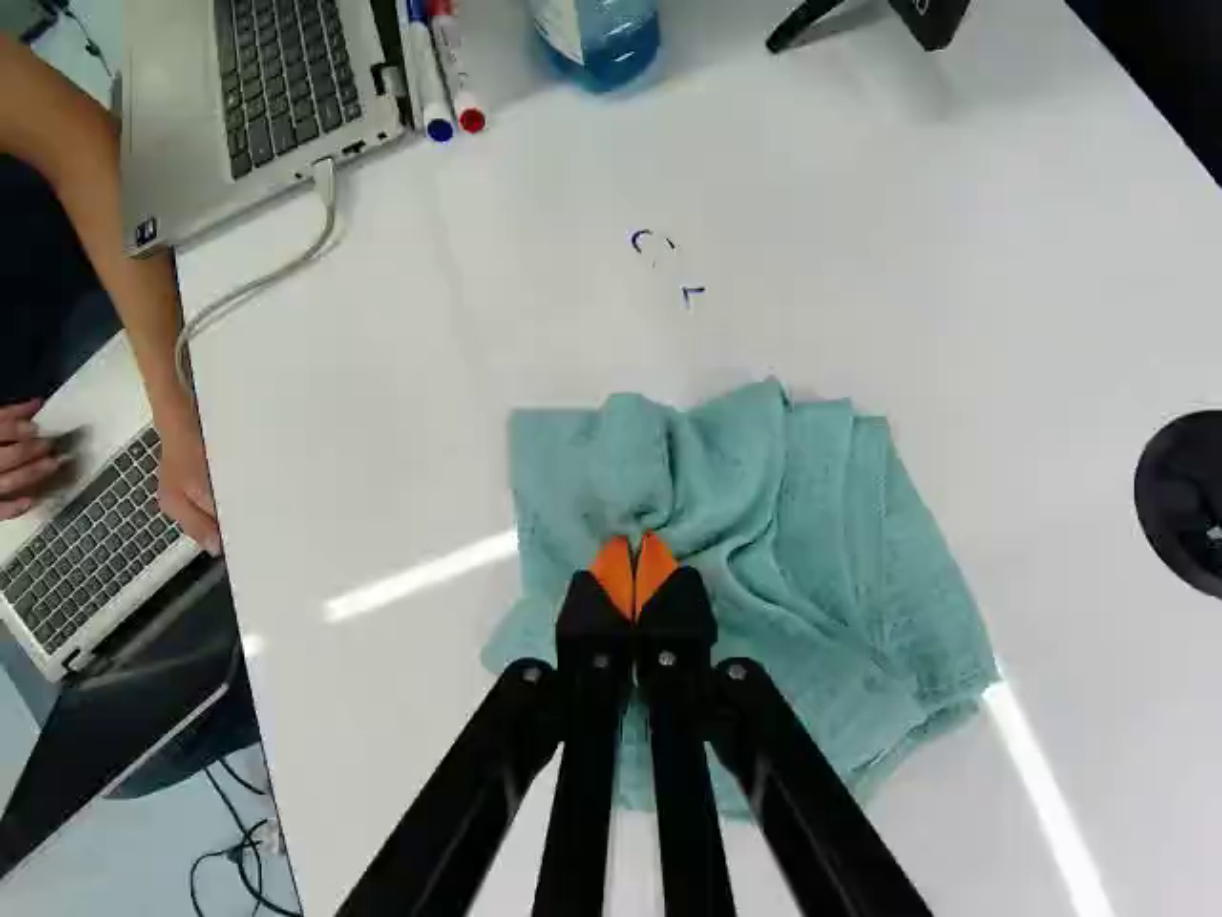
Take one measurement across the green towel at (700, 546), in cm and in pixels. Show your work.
Real size ≈ 22.3 cm
Opposite edges: (512, 482), (988, 646)
Size in the image = √((988 - 512)² + (646 - 482)²) = 503 px
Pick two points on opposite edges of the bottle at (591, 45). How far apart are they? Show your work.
Real size ≈ 6.6 cm
Opposite edges: (547, 45), (657, 45)
Size in the image = 657 - 547 = 110 px
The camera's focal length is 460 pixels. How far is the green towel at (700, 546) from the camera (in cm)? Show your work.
Depth = focal length · real size / size in the image = 460 · 22.3 / 503 = 20.4 cm
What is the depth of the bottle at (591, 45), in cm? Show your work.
Depth = focal length · real size / size in the image = 460 · 6.6 / 110 = 27.6 cm
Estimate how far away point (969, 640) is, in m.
0.192
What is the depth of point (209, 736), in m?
0.543
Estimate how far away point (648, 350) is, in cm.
25.2
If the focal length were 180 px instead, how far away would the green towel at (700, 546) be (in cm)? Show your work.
Depth = focal length · real size / size in the image = 180 · 22.3 / 503 = 8.0 cm
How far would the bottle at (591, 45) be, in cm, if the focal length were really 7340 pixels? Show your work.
Depth = focal length · real size / size in the image = 7340 · 6.6 / 110 = 440.4 cm
